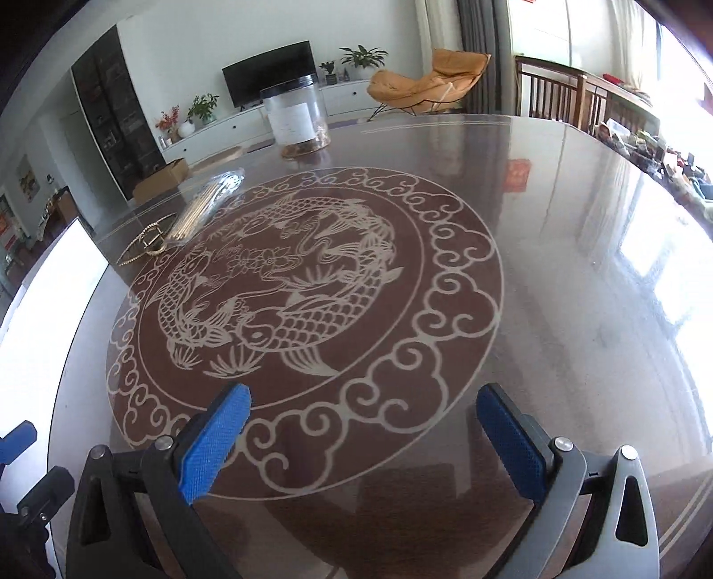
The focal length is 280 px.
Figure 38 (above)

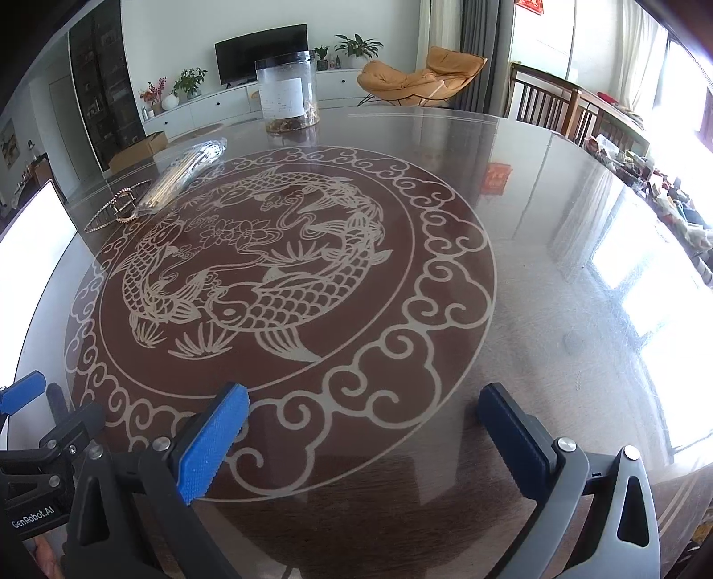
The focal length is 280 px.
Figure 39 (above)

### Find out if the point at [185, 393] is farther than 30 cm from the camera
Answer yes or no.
no

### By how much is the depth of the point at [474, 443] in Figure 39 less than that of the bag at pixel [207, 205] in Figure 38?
17.8 cm

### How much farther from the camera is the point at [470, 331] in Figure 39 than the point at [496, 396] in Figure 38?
4.0 cm

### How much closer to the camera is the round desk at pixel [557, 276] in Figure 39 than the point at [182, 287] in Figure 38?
5.1 cm

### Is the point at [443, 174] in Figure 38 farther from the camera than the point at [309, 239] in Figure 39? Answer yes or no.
yes

